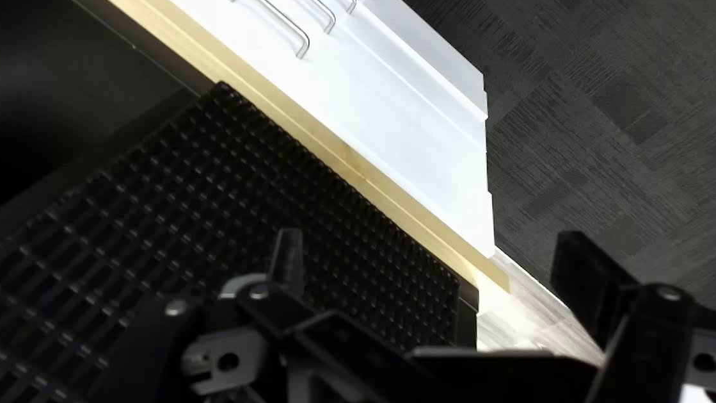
Please identify which of the spot at pixel column 80, row 263 and the spot at pixel column 315, row 145 is nearest the camera.
Answer: That would be the spot at pixel column 80, row 263.
Could you work out the distance between the spot at pixel column 86, row 44 and the spot at pixel column 441, row 125?
Answer: approx 51.0 centimetres
Which is the closer of the two, the spot at pixel column 441, row 125 or the spot at pixel column 710, row 51?
Answer: I'd say the spot at pixel column 441, row 125.
Compute the depth difference, the spot at pixel column 86, row 44 minus the spot at pixel column 71, row 256.
Answer: Looks like 18.9 centimetres.
